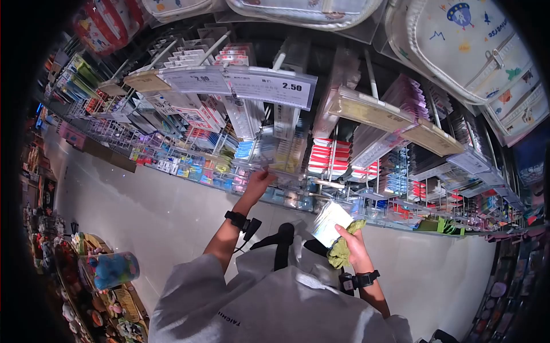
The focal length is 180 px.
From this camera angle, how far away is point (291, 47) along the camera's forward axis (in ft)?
0.650

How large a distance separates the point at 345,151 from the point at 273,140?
22.5 centimetres

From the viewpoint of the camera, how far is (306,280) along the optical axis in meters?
0.326

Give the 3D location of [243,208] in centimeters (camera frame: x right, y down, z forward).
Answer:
(-12.1, 7.6, 46.0)

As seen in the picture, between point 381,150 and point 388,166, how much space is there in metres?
0.331

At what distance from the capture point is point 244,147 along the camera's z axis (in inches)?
20.15

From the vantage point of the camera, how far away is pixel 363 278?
369 mm

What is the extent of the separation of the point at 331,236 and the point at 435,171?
0.311 meters

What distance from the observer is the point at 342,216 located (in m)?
0.444

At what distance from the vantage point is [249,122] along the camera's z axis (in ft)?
1.083

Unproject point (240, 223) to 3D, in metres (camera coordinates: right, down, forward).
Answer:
(-0.130, 0.116, 0.452)

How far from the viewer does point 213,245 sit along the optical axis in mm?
384

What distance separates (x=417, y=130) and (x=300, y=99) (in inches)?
4.95

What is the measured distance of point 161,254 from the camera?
4.127 ft

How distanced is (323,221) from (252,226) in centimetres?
19.4

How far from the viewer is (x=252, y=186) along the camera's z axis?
47.2 cm

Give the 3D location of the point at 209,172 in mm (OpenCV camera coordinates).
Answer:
(-568, -54, 1171)
